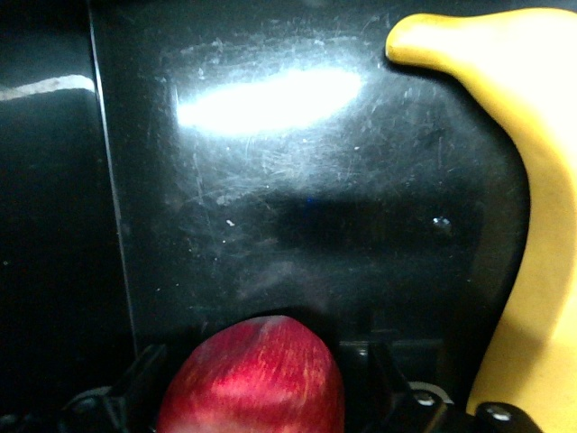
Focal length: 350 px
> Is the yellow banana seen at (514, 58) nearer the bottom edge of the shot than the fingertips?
No.
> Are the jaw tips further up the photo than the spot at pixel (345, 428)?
Yes.
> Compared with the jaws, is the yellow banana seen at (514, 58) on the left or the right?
For the yellow banana seen at (514, 58), it's right.
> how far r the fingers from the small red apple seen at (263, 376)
That's about 4.8 centimetres.
